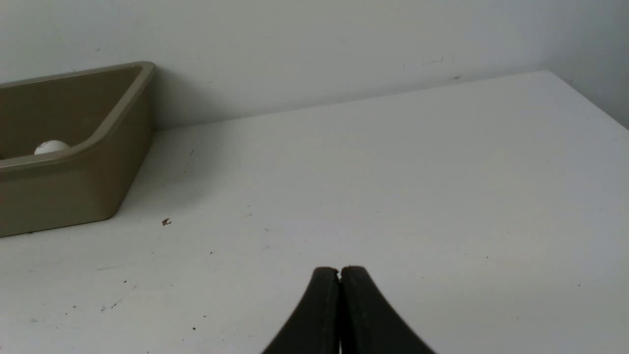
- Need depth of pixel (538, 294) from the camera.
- around 293mm
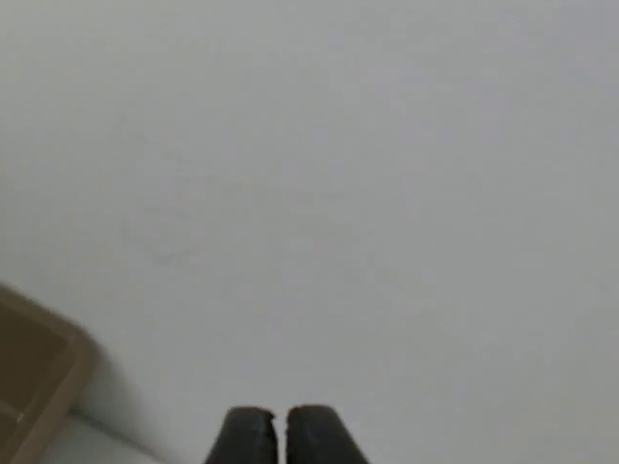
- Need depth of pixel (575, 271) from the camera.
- around 446mm
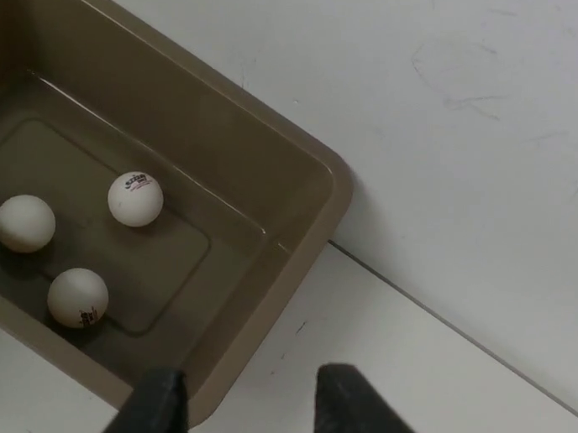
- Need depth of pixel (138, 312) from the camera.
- around 519mm
